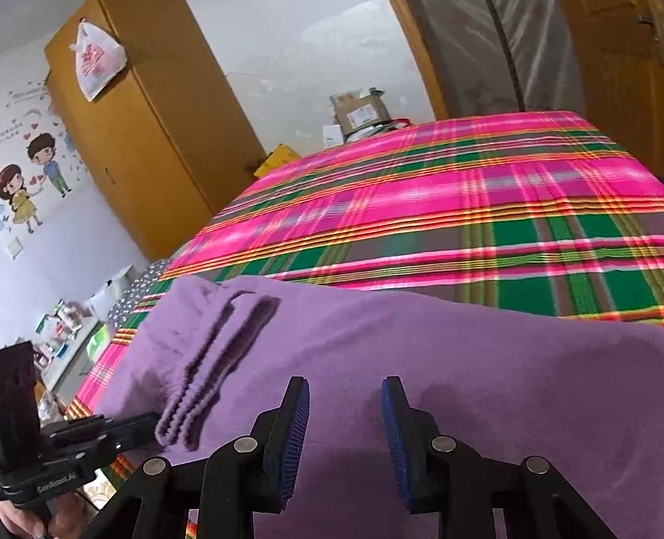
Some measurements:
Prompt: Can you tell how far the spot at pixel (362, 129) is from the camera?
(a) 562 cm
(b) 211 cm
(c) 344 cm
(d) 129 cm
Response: d

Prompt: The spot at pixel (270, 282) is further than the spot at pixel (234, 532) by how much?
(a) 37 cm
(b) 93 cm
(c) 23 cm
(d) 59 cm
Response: c

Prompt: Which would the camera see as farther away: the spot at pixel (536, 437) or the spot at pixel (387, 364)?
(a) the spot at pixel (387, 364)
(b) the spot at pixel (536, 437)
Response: a

